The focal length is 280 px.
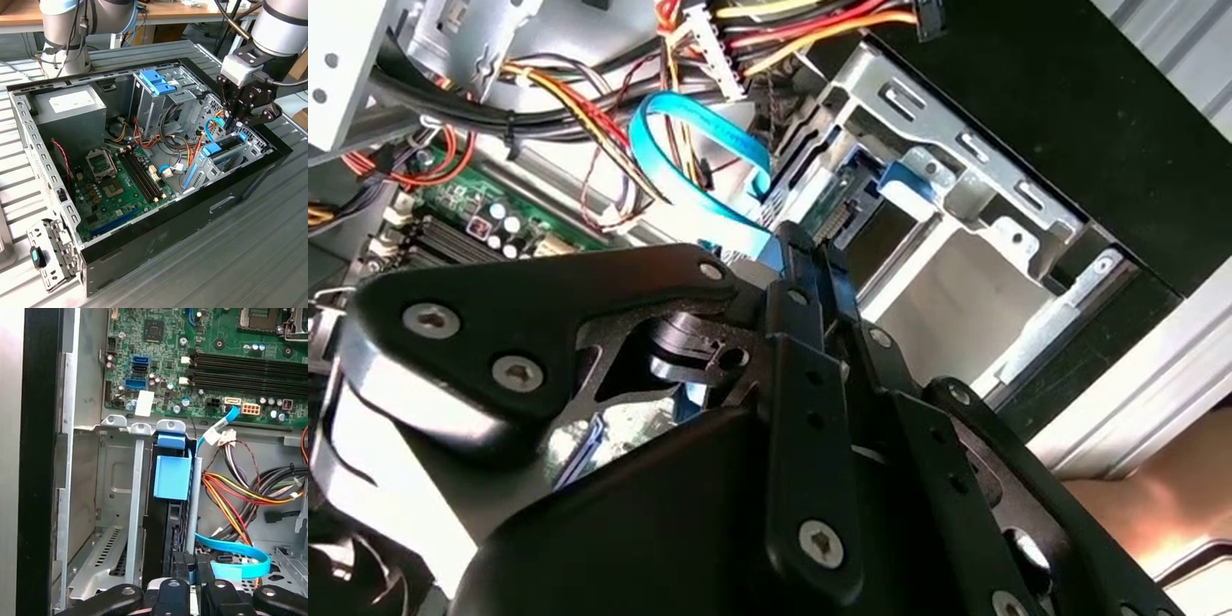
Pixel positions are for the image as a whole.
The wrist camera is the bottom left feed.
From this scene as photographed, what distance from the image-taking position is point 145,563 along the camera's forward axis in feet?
0.59

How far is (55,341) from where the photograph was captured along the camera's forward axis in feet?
0.48

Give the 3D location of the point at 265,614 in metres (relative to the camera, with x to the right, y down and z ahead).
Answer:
(0.041, 0.056, 0.099)

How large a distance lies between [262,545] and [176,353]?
0.807 feet

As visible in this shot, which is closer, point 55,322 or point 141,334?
point 55,322

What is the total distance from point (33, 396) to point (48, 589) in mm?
111

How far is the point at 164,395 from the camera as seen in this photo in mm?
298

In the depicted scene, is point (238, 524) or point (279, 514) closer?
point (238, 524)

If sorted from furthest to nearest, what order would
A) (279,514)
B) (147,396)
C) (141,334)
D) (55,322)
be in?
(279,514)
(141,334)
(147,396)
(55,322)

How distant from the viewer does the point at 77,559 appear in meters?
0.23

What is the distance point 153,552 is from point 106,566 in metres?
0.07

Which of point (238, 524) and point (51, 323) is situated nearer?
point (51, 323)

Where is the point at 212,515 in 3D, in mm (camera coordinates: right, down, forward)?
(70, 64, 327)

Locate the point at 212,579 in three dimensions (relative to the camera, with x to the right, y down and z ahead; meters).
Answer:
(0.026, 0.053, 0.122)

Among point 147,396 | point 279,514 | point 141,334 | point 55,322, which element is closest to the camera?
point 55,322

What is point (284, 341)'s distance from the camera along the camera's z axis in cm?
28.3

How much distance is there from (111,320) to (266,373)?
0.571ft

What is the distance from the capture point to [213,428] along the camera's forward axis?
24.9cm

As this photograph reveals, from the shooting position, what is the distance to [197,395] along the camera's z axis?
0.29 meters

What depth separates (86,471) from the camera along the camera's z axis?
283 millimetres

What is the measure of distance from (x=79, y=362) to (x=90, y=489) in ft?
0.44

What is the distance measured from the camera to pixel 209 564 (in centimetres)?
14.2

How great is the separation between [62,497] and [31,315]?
0.322 feet
